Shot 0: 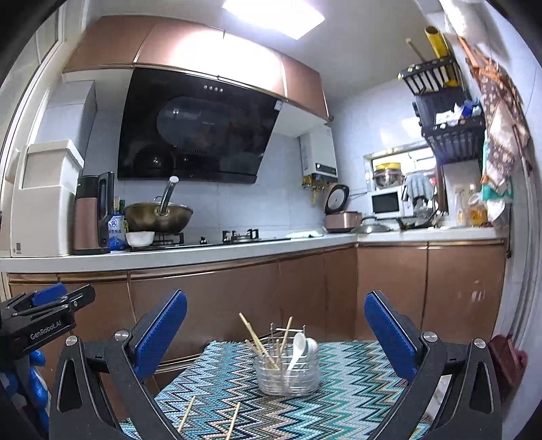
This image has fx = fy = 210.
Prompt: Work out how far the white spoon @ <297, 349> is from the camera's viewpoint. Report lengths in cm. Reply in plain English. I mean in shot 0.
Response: The white spoon @ <297, 349> has a depth from the camera of 41.3 centimetres.

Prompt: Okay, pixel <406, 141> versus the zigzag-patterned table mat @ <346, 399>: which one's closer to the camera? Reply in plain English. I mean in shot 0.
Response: Pixel <406, 141> and the zigzag-patterned table mat @ <346, 399> differ in depth, and the closer of them is the zigzag-patterned table mat @ <346, 399>.

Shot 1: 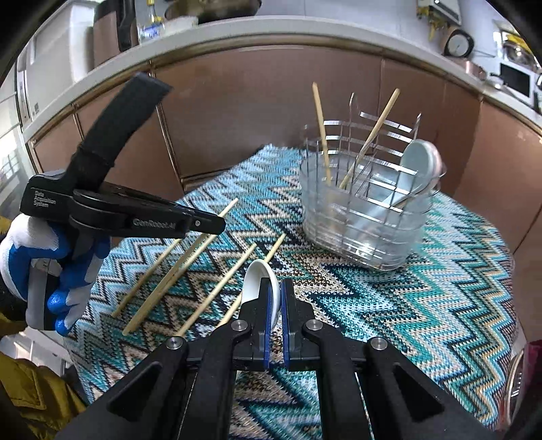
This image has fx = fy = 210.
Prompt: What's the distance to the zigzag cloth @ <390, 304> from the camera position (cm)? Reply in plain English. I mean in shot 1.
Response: From where the picture was taken, the zigzag cloth @ <390, 304> is about 18.7 centimetres away.

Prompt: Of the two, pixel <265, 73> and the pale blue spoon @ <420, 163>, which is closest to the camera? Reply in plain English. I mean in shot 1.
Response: Comparing pixel <265, 73> with the pale blue spoon @ <420, 163>, the nearer to the camera is the pale blue spoon @ <420, 163>.

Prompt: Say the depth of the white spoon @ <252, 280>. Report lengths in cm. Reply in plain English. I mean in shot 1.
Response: Relative to the camera, the white spoon @ <252, 280> sits at a depth of 15.0 centimetres.

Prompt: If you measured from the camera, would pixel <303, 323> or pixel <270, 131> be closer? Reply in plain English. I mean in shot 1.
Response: In the comparison between pixel <303, 323> and pixel <270, 131>, the closer to the camera is pixel <303, 323>.

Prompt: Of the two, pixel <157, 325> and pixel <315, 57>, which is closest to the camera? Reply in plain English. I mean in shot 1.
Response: Of pixel <157, 325> and pixel <315, 57>, nearest the camera position is pixel <157, 325>.

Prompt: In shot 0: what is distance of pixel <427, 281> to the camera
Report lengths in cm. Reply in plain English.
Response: The estimated depth of pixel <427, 281> from the camera is 84.7 centimetres.

